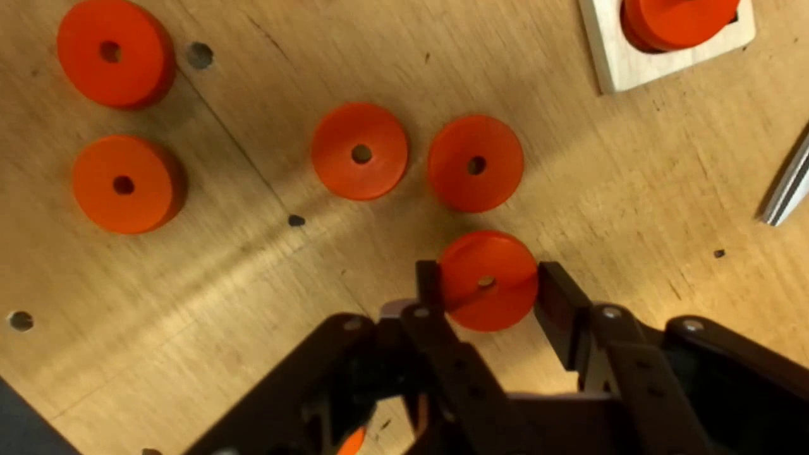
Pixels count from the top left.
**Question:** Edge to edge, how wide is the loose red-orange disc? Round it. Write numbers in words.
**Answer:** Four centimetres.

**Question:** Quick one: depth of the loose red-orange disc? Round it. Write numbers in words.
**Answer:** Eighteen centimetres.

**Question:** how wide the twin is? Round it. Write numbers in words.
**Answer:** Four centimetres.

